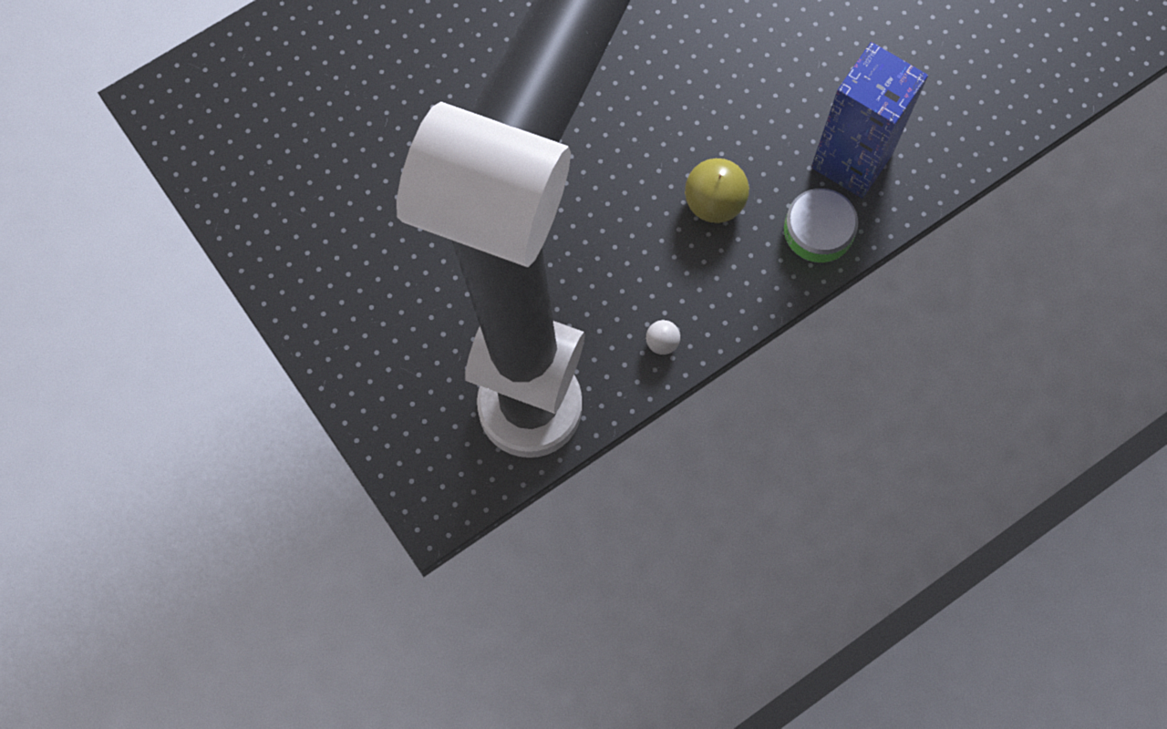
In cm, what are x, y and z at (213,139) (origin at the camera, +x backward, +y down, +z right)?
(-192.5, -27.6, -45.5)

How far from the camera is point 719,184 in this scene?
1835 millimetres

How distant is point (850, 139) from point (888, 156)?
10.1 cm

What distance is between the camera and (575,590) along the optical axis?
8.846 feet

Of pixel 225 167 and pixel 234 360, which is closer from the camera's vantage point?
pixel 225 167

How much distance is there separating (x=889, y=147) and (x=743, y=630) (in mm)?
1114

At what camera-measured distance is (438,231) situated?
1122 mm

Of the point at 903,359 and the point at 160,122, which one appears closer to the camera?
the point at 160,122

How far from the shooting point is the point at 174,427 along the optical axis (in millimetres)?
2780

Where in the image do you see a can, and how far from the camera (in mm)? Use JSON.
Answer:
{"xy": [821, 225], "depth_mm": 1858}

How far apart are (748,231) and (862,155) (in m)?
0.167

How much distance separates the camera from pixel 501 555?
271.4 cm

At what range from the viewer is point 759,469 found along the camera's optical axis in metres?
2.764

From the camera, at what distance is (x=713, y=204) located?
6.034 ft

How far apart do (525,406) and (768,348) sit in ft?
3.968

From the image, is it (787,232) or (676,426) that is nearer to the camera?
(787,232)

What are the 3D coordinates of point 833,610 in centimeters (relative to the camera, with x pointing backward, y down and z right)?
(-268.9, 42.2, 43.0)

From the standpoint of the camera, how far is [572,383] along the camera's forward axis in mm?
1796
